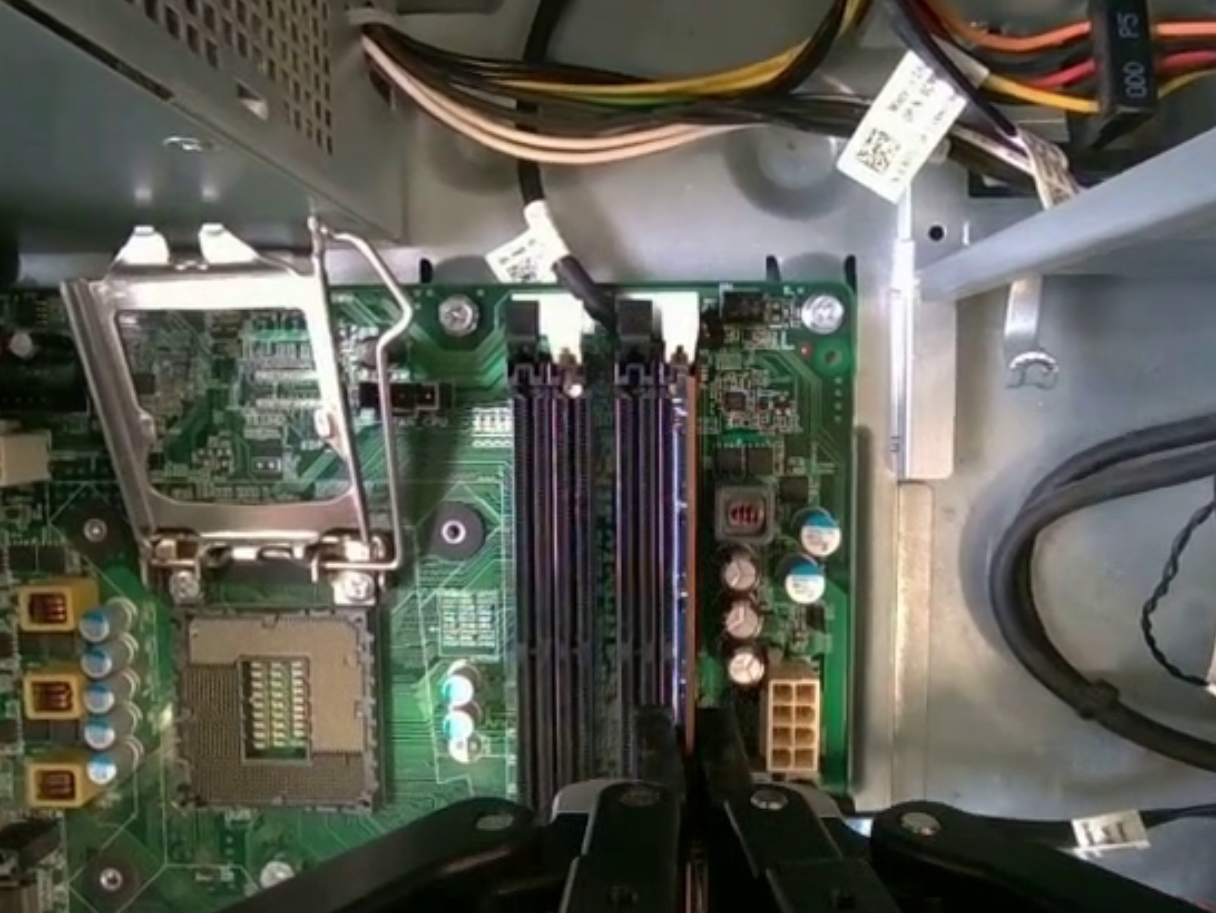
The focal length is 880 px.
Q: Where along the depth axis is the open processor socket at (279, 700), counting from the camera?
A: Approx. 180 mm
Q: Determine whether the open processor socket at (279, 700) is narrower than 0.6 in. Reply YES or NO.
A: NO
